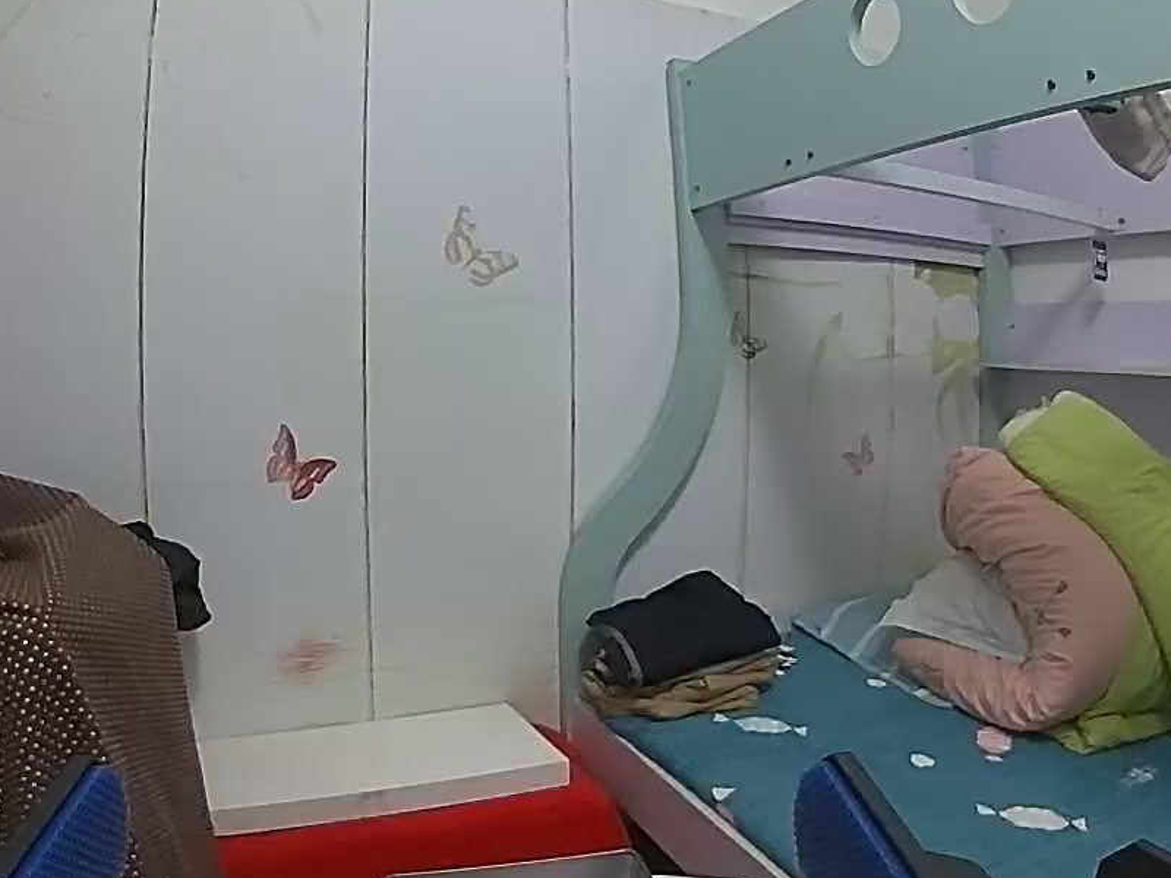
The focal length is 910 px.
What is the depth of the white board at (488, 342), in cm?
177.0
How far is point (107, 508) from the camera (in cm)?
153.9
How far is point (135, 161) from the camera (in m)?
1.47
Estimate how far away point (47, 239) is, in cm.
144.0
